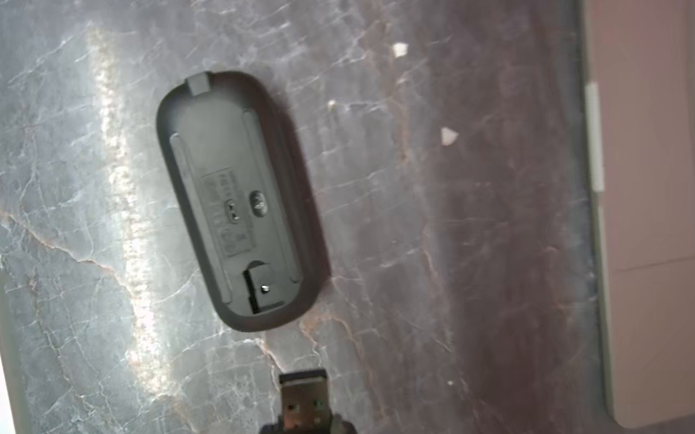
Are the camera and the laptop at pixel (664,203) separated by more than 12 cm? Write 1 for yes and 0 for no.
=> 1
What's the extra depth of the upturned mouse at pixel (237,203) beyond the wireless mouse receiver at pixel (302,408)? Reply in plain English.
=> It's 6.1 cm farther away.
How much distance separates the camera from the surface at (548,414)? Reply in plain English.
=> I'd say 21.8 cm.
